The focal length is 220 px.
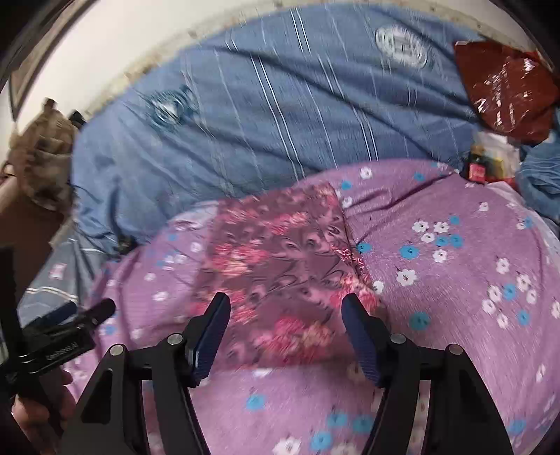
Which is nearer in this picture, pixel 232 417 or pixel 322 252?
pixel 232 417

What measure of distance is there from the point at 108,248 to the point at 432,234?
30.62 inches

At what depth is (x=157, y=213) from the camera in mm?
463

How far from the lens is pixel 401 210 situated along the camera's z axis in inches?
11.41

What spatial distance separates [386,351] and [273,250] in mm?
203

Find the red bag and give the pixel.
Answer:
(504, 88)

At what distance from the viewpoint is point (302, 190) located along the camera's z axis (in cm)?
33.9

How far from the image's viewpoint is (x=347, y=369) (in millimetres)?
165

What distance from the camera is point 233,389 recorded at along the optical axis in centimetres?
17.5

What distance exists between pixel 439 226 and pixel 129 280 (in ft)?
1.911

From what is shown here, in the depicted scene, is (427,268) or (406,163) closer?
(427,268)

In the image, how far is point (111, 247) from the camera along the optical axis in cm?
49.8

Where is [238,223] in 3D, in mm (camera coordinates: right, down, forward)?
(-72, -26, 332)

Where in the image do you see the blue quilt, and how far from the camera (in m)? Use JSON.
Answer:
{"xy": [266, 116], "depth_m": 0.367}

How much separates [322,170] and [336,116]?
0.112 m

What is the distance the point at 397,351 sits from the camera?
0.065 meters

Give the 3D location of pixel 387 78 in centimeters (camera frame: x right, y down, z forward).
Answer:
(19.6, -30.3, 28.6)

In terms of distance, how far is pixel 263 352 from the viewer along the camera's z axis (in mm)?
175

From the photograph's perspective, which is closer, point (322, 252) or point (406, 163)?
point (322, 252)
